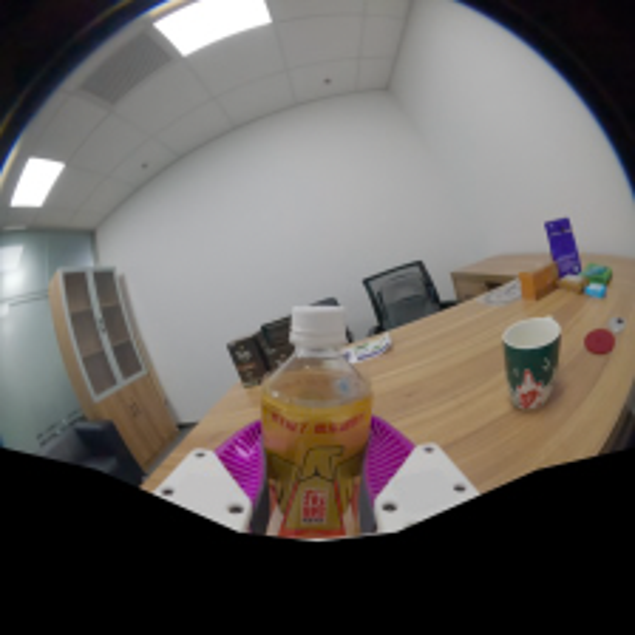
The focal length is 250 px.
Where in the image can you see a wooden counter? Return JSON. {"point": [454, 384]}
